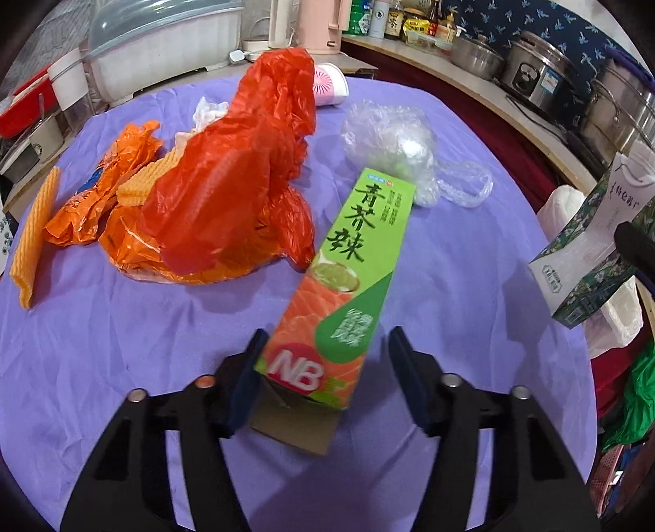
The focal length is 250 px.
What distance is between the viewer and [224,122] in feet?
0.256

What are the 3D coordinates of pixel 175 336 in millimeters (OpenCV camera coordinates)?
(-84, 39, 116)

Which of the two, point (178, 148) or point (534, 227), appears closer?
point (178, 148)

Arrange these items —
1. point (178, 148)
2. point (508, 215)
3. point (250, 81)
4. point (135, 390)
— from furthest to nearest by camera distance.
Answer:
point (508, 215) > point (178, 148) > point (250, 81) > point (135, 390)

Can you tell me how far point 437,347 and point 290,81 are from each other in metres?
0.184

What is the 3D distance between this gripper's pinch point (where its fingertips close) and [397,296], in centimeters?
4.8

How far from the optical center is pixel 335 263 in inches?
4.65

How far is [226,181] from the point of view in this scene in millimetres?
77

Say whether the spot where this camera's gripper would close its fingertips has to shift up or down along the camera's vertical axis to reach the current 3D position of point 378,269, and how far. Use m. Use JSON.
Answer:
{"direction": "up", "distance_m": 0.033}

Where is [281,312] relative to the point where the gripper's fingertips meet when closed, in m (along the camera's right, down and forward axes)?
(-0.025, -0.010, 0.002)

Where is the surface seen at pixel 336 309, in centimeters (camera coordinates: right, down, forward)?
(0.3, 1.8, 10.4)

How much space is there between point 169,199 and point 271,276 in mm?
77

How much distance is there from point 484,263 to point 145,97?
0.535 metres

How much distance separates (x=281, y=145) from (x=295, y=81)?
0.049 m

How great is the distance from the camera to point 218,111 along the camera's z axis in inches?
7.84

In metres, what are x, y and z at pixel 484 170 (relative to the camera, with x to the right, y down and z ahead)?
(0.191, -0.117, 0.249)

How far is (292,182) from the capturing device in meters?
0.186

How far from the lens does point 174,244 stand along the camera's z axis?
76 mm

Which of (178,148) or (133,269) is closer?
(133,269)

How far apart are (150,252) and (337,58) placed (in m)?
0.728

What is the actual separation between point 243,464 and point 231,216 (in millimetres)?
115

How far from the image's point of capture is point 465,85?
1.273 feet

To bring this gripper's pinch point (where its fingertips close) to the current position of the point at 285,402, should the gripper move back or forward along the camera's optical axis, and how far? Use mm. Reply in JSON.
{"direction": "back", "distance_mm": 36}

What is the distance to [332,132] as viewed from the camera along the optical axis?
234mm

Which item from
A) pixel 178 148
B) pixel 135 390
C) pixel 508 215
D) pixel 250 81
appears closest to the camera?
pixel 135 390

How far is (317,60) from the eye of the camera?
0.502 meters

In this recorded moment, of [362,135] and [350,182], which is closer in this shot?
[362,135]
